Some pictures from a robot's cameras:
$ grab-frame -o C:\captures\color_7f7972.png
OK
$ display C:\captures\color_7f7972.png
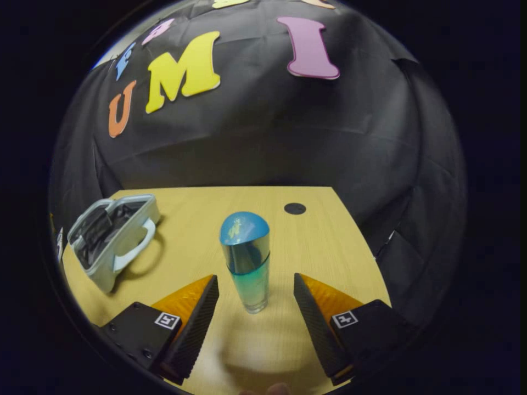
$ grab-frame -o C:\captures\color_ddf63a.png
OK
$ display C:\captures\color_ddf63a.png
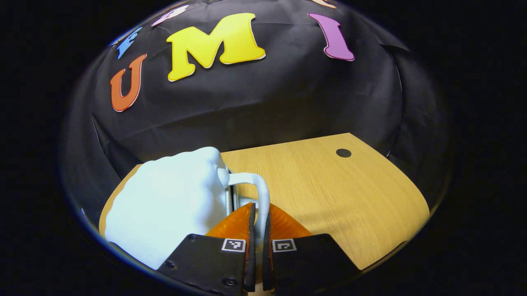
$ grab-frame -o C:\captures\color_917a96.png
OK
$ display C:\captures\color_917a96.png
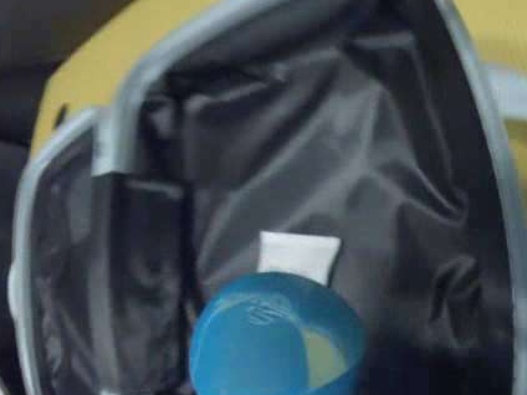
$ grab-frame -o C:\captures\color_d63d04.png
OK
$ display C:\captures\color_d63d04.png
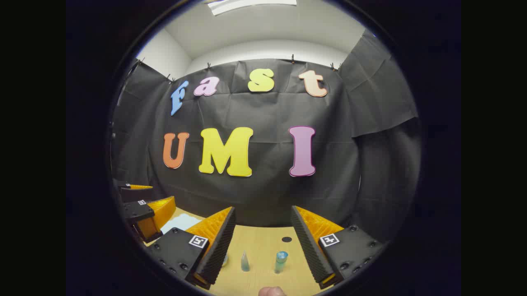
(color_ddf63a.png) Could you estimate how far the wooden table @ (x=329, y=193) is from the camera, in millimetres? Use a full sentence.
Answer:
The z-distance from the camera to the wooden table @ (x=329, y=193) is 253 millimeters.
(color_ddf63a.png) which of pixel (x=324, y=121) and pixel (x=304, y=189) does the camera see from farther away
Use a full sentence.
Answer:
Checking pixel (x=324, y=121) against pixel (x=304, y=189), the farther from the camera turns out to be pixel (x=324, y=121).
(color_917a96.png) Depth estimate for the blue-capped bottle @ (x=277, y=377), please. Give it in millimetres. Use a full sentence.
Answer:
In camera coordinates, the blue-capped bottle @ (x=277, y=377) has a depth of 66 millimeters.
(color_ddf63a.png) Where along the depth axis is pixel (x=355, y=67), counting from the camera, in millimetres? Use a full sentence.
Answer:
Pixel (x=355, y=67) sits 328 millimeters from the camera.
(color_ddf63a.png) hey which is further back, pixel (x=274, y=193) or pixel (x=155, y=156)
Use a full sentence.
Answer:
Between pixel (x=274, y=193) and pixel (x=155, y=156), the more distant from the lens is pixel (x=155, y=156).
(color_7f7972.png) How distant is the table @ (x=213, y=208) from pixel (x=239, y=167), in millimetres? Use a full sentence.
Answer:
A string stretched from pixel (x=239, y=167) to the table @ (x=213, y=208) would measure 195 millimeters.
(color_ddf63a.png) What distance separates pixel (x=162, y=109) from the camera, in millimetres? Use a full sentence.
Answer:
Pixel (x=162, y=109) appears at a camera distance of 368 millimeters.
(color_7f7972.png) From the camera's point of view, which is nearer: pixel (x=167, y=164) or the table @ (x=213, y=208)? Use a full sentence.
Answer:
In the depth comparison of pixel (x=167, y=164) and the table @ (x=213, y=208), the closer one is the table @ (x=213, y=208).
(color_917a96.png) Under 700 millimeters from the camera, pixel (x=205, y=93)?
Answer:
yes
